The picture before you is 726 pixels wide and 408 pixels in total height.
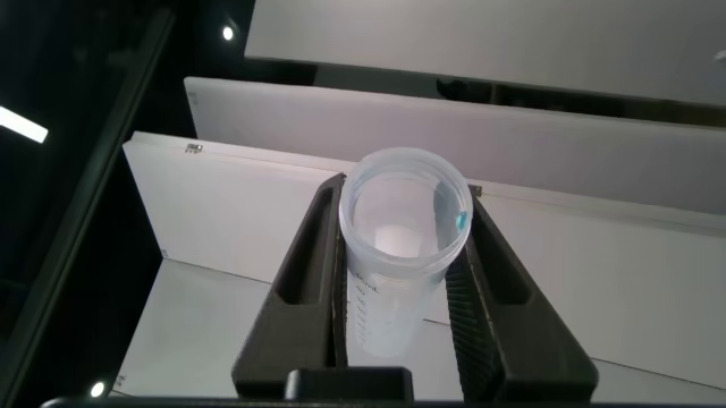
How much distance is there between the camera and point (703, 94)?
118.8cm

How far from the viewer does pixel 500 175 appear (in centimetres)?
101.4

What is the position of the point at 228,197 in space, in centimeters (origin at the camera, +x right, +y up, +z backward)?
(-35.7, 1.4, -102.4)

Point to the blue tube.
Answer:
(399, 255)

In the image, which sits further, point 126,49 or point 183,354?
point 126,49

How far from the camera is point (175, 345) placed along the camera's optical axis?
1219 millimetres

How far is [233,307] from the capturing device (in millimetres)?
1245

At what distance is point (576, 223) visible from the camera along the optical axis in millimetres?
740

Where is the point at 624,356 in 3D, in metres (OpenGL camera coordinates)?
(0.638, -0.366, -0.863)

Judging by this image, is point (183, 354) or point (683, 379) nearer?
point (683, 379)

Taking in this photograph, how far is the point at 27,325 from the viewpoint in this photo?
1.20 metres

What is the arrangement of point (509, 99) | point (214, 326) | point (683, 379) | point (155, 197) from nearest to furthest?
1. point (683, 379)
2. point (155, 197)
3. point (214, 326)
4. point (509, 99)

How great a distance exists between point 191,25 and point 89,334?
1650mm

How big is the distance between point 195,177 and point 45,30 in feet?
4.37

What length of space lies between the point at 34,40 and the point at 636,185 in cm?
232.6

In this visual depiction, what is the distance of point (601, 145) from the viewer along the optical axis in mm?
903

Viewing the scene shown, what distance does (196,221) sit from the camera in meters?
1.15

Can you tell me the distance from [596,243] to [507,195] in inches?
7.89
